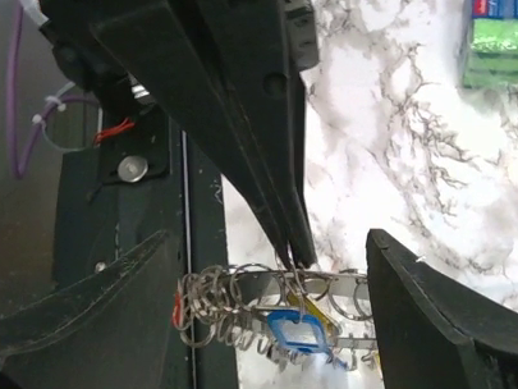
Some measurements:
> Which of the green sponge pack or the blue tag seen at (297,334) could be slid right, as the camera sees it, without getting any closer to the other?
The green sponge pack.
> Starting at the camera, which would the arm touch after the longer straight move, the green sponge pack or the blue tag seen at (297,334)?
The green sponge pack.
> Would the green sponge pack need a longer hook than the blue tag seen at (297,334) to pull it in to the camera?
Yes.
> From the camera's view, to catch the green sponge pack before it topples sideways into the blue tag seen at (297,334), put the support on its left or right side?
Left.
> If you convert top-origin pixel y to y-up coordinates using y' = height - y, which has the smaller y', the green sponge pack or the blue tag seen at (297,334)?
The blue tag.
